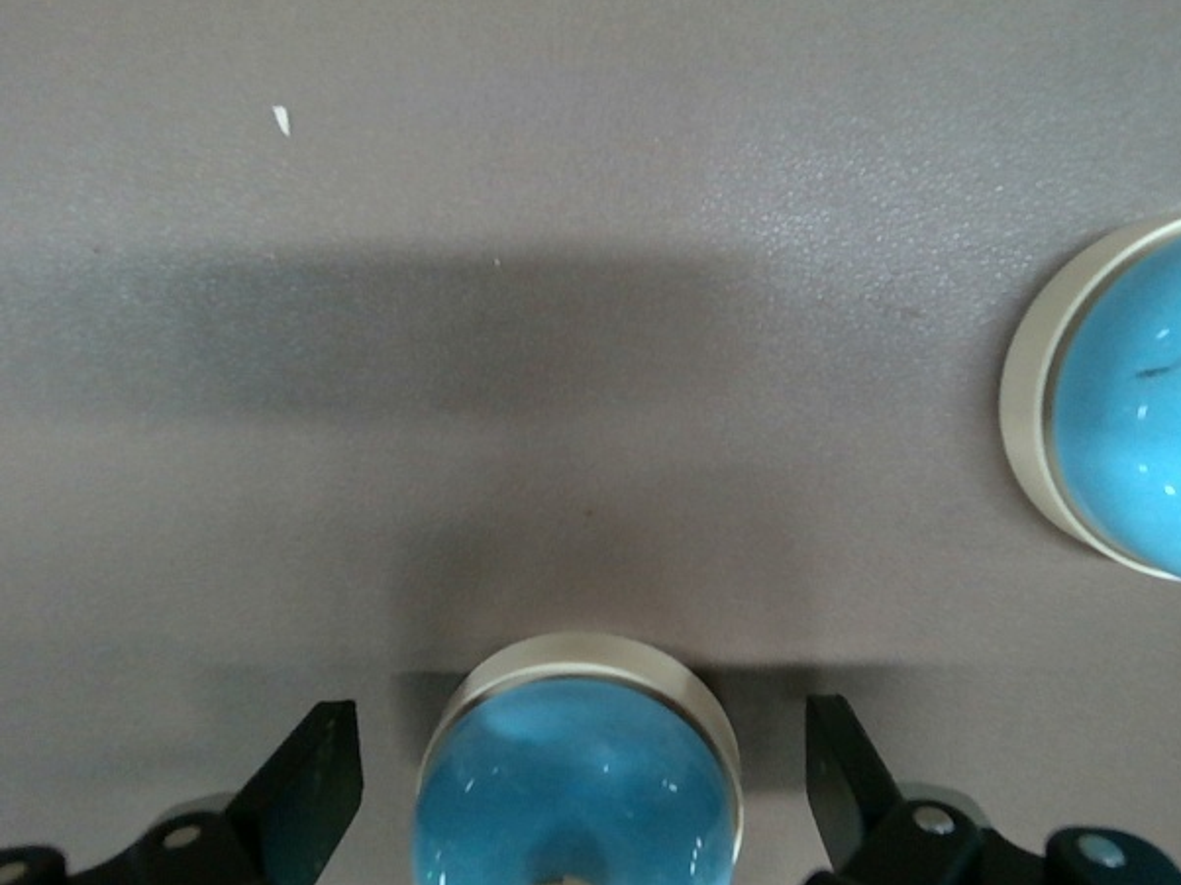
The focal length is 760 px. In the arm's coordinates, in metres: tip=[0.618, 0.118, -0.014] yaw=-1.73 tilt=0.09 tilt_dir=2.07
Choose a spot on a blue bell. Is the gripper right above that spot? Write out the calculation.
Blue bell: at (577, 795)
Spot straight below the gripper: (582, 711)
Offset right in the picture ~ 0.005 m
Offset up in the picture ~ 0.010 m, ignoring height (the point only appears below the landing spot because of the viewpoint)
Picture right, in the arm's axes = (cos(yaw), sin(yaw)) = (cos(-1.73), sin(-1.73)) = (-0.159, -0.987)
Picture up, in the arm's axes = (-sin(yaw), cos(yaw)) = (0.987, -0.159)
Move = offset right * picture right + offset up * picture up = 0.005 * (-0.159, -0.987) + 0.010 * (0.987, -0.159) = (0.009, -0.007) m
Target = tip + move = (0.618, 0.118) + (0.009, -0.007) = (0.627, 0.111) m
Distance to move = sqrt(0.009**2 + (-0.007)**2) = 0.011 m
Lined up (within 0.02 m)? 0.011 < 0.02, so yes
